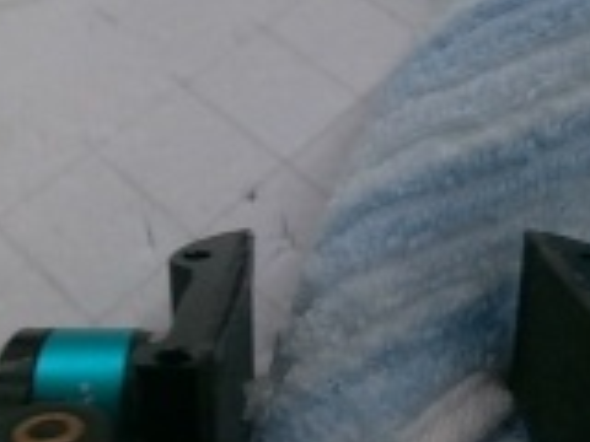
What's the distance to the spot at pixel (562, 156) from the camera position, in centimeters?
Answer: 10.2 cm.
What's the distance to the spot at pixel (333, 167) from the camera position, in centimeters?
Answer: It's 13.2 cm away.
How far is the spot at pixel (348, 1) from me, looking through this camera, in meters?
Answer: The depth is 0.155 m.
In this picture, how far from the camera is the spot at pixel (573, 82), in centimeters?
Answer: Around 10.6 cm.
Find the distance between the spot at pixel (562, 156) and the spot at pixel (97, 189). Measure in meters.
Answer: Somewhere around 0.070 m.
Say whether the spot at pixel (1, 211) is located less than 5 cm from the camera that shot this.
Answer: No
